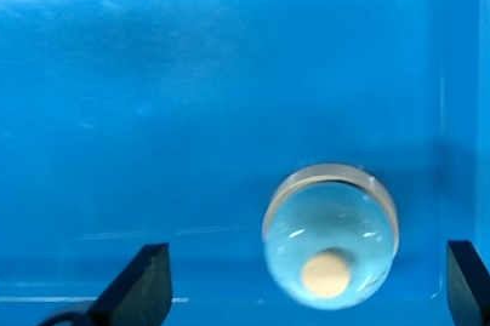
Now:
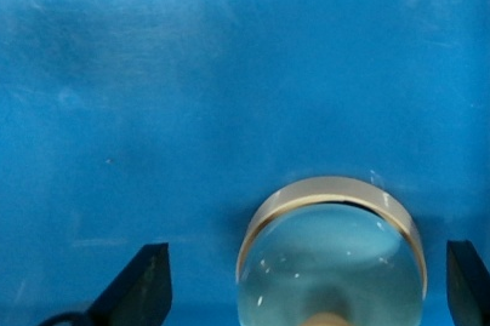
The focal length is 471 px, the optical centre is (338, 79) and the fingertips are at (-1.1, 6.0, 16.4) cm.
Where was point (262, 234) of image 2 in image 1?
[282, 203]
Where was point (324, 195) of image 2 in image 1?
[325, 176]
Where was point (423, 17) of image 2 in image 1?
[392, 24]
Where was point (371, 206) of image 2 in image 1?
[358, 183]
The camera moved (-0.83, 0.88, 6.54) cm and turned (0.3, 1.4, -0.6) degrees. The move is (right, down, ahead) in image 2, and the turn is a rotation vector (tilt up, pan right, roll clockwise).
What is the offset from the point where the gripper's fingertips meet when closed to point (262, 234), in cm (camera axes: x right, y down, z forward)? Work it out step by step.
Same point in image 1: (282, 203)
Lens distortion: small
Without the rotation = (282, 203) rotated by (-0.3, -1.4, 0.6) degrees = (269, 205)
Disparity in y = 205 - 234 = -29 px
Pixels from centre = 205 - 79 = 126 px
Depth = (focal length * move down - pixels from centre * move ahead) / disparity = (471 * 0.88 - 126 * 6.54) / (-29) = (414.48 - 824.04) / (-29) = -409.56 / (-29) = 14.1 cm
Right of the camera = (x - centre x) * depth / focal length = (262 - 338) * 14.1 / 471 = -2.3 cm
Down from the camera = (y - centre y) * depth / focal length = (234 - 79) * 14.1 / 471 = 4.6 cm
Offset = (right, down, depth) - fingertips = (-2.3, 4.6, 14.1) - (-1.1, 6.0, 16.4) = (-1.2, -1.4, -2.3) cm
Between the fingers? maybe
